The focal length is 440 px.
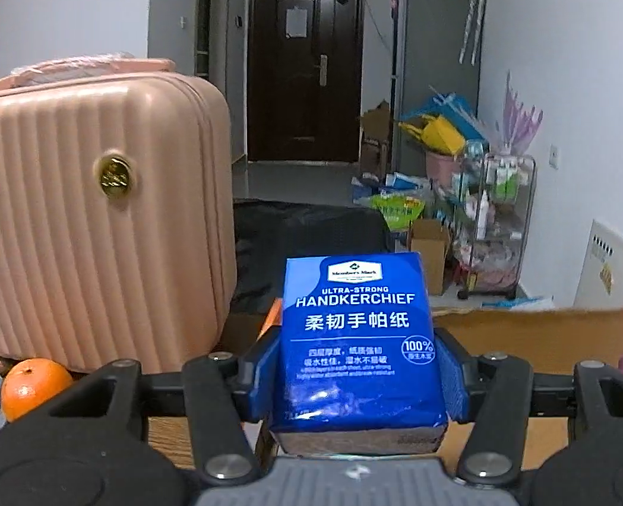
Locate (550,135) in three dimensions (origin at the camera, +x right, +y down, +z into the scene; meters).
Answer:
(0.956, -0.469, 1.562)

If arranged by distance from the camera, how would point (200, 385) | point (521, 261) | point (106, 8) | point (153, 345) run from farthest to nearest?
point (106, 8) → point (521, 261) → point (153, 345) → point (200, 385)

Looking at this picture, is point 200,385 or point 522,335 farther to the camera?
point 522,335

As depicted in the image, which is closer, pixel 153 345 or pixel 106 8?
pixel 153 345

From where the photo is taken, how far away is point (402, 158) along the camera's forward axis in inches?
110.52

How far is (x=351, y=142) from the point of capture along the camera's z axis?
14.857 ft

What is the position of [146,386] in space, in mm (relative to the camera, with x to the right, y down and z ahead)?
(-40, 32, 99)

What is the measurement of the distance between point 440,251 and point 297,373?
6.259ft

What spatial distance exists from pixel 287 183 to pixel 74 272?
3712mm

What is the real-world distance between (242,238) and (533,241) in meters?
1.271

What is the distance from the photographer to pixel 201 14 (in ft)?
10.368

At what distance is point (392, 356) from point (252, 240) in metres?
1.058

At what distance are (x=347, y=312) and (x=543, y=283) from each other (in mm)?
1762

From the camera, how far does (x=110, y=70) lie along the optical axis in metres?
0.303

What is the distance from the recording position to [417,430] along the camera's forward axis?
0.395 feet

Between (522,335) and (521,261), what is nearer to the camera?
(522,335)

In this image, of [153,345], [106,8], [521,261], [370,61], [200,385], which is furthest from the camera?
[370,61]

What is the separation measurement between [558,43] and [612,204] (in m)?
0.742

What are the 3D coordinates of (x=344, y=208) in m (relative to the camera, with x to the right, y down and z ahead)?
(0.081, -0.112, 1.108)

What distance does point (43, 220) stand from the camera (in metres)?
0.275

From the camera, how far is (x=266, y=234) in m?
1.162

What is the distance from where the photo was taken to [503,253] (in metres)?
1.890

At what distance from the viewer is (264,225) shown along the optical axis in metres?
1.162
